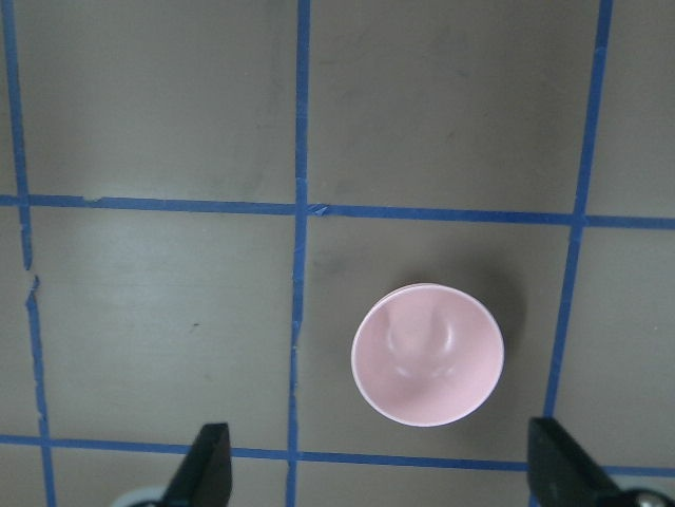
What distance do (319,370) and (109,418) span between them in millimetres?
209

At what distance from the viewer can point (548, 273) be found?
1.395 feet

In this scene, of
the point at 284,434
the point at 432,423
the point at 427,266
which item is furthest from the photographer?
the point at 284,434

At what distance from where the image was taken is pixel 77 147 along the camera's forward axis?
1.358 feet

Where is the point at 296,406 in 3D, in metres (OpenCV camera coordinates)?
(-0.039, 0.142, 0.461)

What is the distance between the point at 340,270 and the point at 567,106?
9.06 inches

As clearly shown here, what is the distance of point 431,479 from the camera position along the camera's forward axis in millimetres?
473

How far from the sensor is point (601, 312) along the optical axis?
1.414 ft

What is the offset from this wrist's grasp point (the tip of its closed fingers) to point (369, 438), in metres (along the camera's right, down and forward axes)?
(0.017, 0.117, 0.306)

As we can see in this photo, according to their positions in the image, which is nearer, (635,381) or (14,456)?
(635,381)

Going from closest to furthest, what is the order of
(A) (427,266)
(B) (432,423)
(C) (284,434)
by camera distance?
(B) (432,423) < (A) (427,266) < (C) (284,434)

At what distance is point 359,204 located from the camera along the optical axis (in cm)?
41.7

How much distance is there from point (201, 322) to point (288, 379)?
9.5cm

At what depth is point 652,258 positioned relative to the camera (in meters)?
0.419

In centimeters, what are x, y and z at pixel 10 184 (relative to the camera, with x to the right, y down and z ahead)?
(-28.5, -6.1, 42.3)

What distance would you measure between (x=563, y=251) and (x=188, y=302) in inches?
13.09

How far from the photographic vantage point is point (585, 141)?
40.0cm

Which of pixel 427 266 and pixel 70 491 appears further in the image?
pixel 70 491

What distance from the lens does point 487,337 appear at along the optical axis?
0.395m

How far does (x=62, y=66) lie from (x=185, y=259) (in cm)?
18.6

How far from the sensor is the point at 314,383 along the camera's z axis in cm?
45.5

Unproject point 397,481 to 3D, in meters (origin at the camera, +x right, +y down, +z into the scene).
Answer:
(0.056, 0.219, 0.475)

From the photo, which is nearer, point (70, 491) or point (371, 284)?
point (371, 284)

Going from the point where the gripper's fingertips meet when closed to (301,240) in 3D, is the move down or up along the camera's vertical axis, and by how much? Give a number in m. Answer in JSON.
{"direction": "up", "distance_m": 0.071}

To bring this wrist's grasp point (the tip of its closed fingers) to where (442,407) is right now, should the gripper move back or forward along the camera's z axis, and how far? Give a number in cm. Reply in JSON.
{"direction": "forward", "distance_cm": 25.1}

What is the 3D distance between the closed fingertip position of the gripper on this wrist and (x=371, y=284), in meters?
0.275

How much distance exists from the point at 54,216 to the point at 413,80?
329mm
